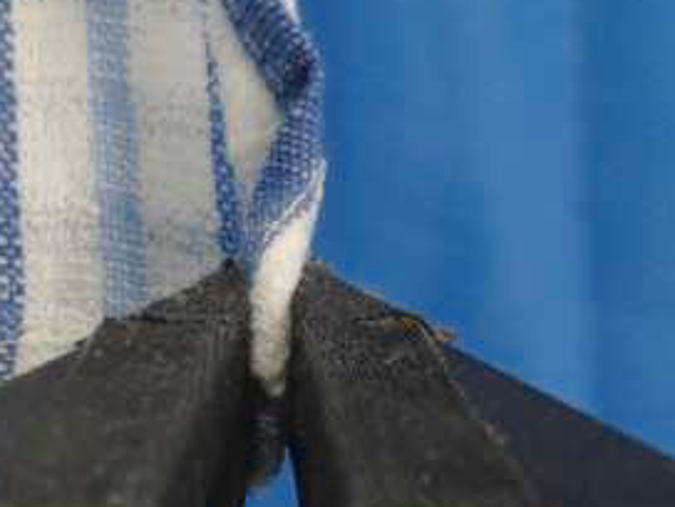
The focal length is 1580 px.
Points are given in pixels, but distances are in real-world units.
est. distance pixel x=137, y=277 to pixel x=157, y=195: 1 cm
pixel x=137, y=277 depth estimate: 19 cm
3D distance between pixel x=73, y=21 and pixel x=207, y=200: 3 cm
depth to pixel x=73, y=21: 19 cm
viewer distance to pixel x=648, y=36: 21 cm
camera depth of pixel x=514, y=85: 21 cm
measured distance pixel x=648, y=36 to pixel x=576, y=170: 2 cm
